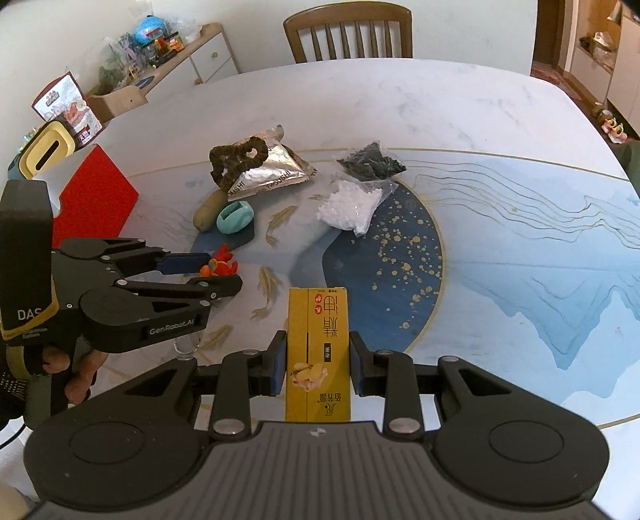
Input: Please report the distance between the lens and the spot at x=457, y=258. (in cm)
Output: About 23.1 cm from the camera.
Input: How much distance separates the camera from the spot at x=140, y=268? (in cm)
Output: 21.7 cm from the camera.
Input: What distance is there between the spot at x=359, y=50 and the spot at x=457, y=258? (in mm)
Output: Somewhere around 1020 mm.
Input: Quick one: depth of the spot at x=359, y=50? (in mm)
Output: Roughly 884 mm from the viewpoint.
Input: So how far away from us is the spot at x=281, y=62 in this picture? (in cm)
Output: 106.3 cm.
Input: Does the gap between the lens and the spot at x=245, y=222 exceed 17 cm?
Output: yes
